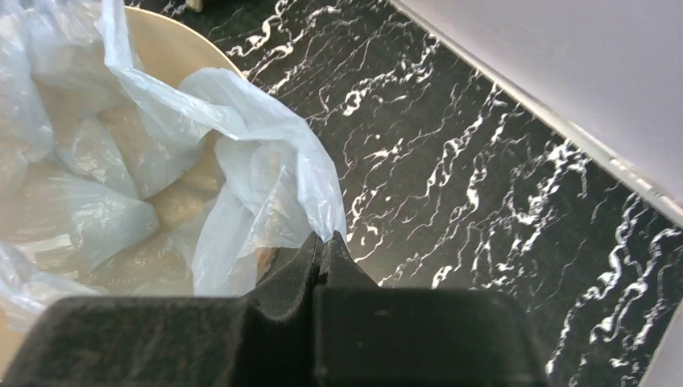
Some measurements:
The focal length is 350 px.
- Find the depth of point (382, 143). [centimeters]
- approx. 49.6 centimetres
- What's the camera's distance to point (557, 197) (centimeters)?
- approx. 50.3 centimetres
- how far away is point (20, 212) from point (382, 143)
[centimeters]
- approx. 39.1 centimetres
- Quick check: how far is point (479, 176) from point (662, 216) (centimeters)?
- approx. 28.5 centimetres
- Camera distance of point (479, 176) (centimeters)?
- approx. 49.9 centimetres
